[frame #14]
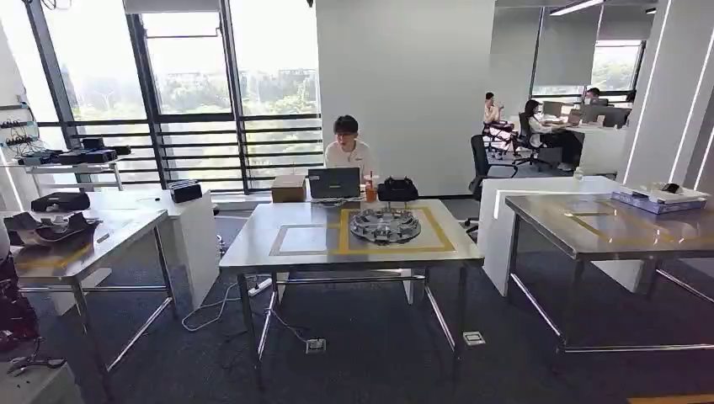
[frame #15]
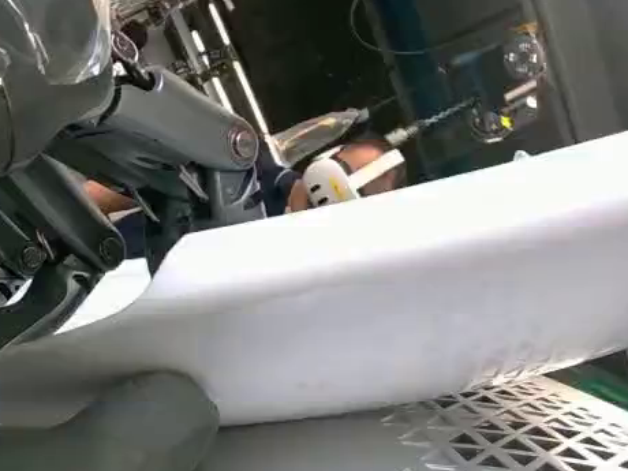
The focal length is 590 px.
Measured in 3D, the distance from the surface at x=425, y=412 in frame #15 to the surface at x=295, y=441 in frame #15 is 32mm.
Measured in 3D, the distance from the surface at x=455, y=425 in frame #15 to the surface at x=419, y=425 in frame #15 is 8mm.
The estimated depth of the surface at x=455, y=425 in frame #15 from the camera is 136mm.
